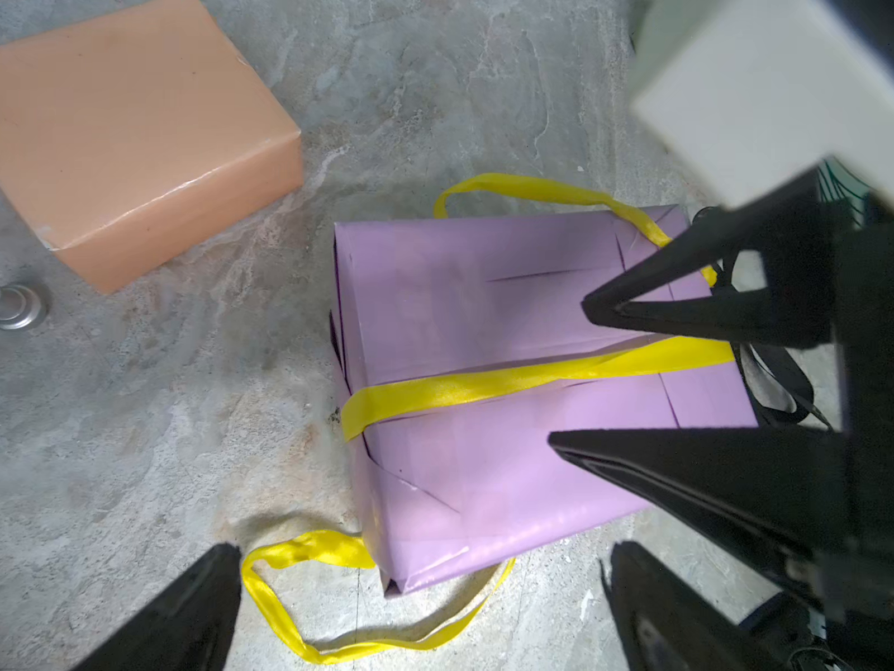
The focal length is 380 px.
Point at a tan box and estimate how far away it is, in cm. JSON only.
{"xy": [110, 133], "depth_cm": 23.2}
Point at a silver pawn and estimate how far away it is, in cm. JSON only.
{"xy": [6, 301], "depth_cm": 22.8}
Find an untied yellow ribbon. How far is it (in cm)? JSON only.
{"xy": [475, 390], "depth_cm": 18.0}
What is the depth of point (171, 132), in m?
0.243
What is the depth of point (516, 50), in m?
0.436
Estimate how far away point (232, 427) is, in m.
0.267
